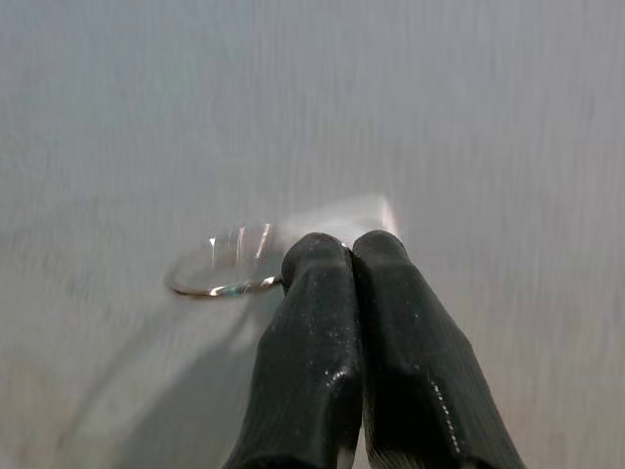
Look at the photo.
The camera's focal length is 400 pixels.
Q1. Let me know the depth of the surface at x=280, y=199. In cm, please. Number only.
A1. 13.6

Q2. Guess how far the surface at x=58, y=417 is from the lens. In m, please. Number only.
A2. 0.174

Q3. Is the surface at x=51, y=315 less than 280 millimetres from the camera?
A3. Yes

